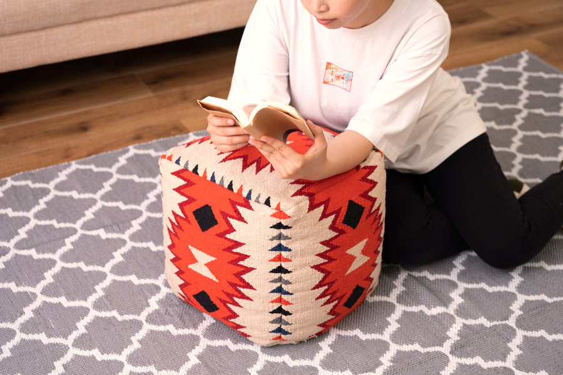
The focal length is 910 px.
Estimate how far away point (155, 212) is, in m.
2.410
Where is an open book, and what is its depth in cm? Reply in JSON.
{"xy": [260, 118], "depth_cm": 169.3}
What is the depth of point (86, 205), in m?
2.423
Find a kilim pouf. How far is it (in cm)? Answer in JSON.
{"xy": [270, 240], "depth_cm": 185.9}
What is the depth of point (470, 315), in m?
2.107
